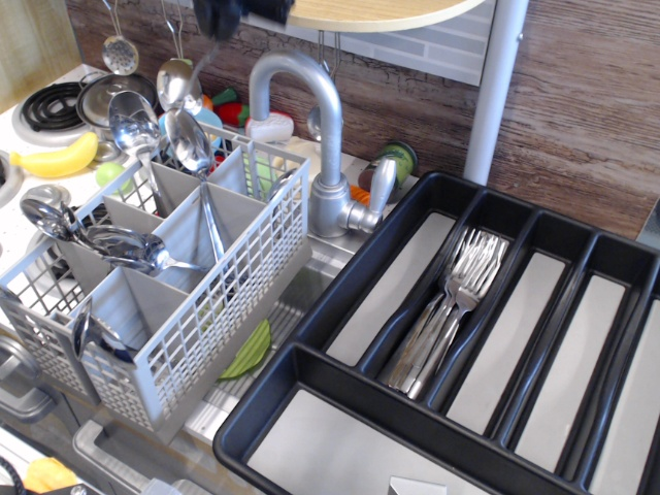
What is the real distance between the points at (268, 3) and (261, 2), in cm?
0.5
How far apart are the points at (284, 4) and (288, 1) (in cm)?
0.4
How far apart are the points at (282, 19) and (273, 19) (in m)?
0.007
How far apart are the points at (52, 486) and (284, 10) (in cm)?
35.0
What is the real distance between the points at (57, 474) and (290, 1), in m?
0.342
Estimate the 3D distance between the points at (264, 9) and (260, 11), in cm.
0.5
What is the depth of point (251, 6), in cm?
46.4
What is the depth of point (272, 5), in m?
0.466
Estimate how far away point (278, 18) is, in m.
0.468
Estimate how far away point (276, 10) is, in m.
0.466
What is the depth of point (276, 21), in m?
0.472
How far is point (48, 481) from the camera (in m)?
0.258
